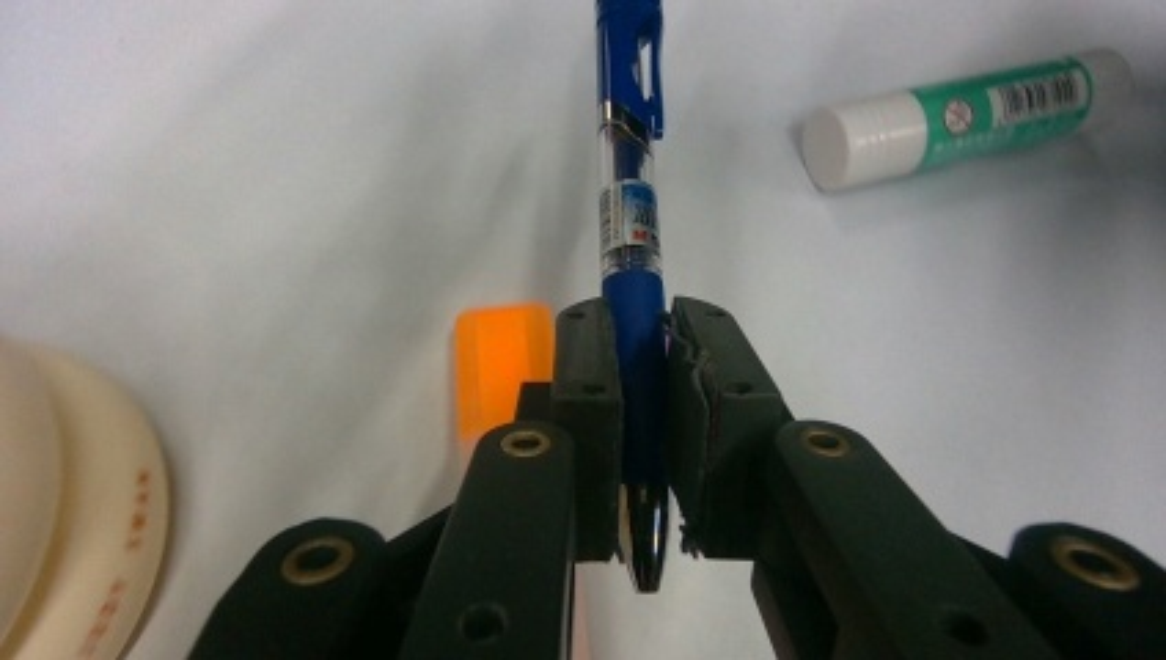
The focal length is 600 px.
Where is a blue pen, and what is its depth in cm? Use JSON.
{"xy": [636, 295], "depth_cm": 9.4}
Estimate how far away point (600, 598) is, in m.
0.144
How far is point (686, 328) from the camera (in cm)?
9.3
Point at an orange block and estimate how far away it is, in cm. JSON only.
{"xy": [504, 336], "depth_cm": 15.1}
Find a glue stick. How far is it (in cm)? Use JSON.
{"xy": [884, 136], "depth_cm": 17.3}
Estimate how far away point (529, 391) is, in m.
0.091
